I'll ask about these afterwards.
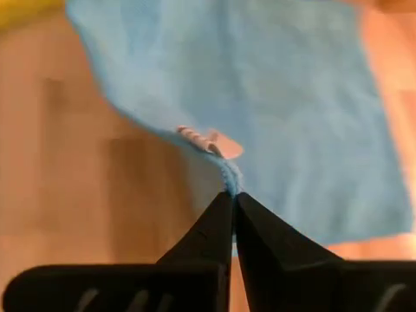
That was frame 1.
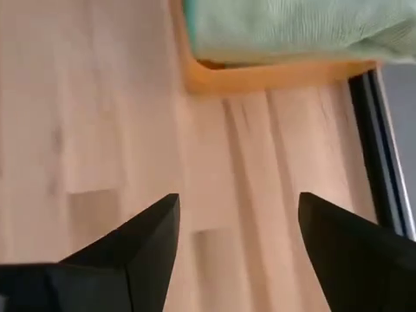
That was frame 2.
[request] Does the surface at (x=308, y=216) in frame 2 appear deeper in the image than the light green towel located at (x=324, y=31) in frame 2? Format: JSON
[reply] {"value": false}
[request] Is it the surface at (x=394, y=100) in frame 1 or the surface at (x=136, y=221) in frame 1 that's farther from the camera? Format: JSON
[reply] {"value": "surface at (x=394, y=100) in frame 1"}
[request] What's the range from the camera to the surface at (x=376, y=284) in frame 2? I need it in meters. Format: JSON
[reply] {"value_m": 0.061}
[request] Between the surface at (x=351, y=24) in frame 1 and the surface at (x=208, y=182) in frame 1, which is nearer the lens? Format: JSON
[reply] {"value": "surface at (x=208, y=182) in frame 1"}
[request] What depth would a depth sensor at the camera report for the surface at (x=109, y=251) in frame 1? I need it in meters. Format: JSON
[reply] {"value_m": 0.237}
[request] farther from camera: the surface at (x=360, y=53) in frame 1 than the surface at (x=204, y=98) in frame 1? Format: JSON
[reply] {"value": true}
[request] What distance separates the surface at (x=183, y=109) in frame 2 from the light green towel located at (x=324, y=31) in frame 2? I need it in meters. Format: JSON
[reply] {"value_m": 0.118}
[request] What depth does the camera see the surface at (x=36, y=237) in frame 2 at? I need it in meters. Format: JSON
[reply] {"value_m": 0.201}
